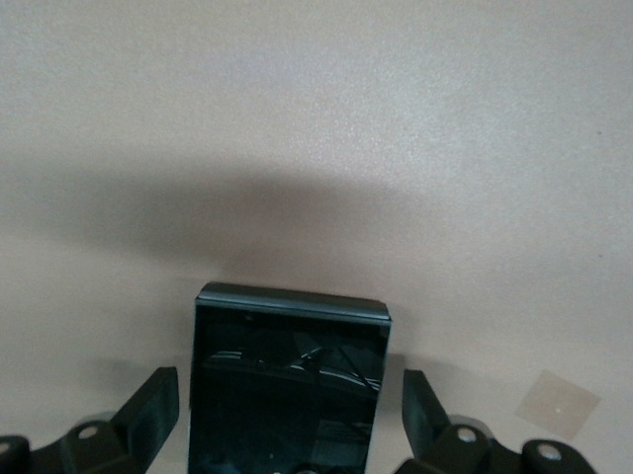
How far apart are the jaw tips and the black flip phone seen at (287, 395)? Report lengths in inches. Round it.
Roughly 1 in.
